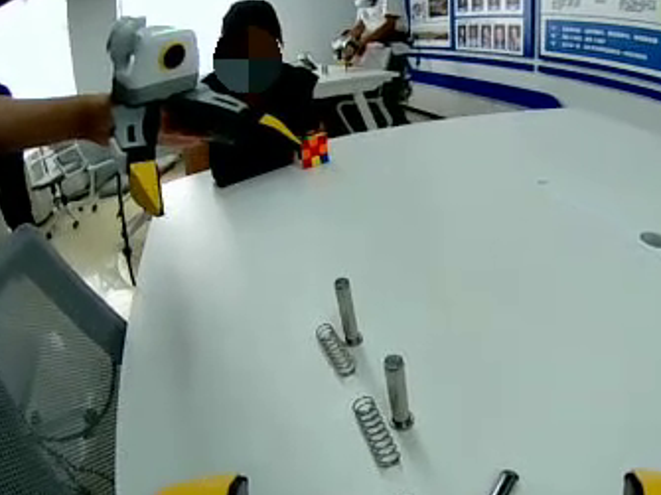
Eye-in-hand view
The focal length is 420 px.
the point at (547, 322) z-depth	30.8 cm
farther one between the point at (470, 363) and the point at (399, 413)	the point at (470, 363)
farther from camera (the point at (146, 166) vs the point at (551, 448))	the point at (146, 166)
the point at (360, 54) depth from viewpoint	275.0 cm
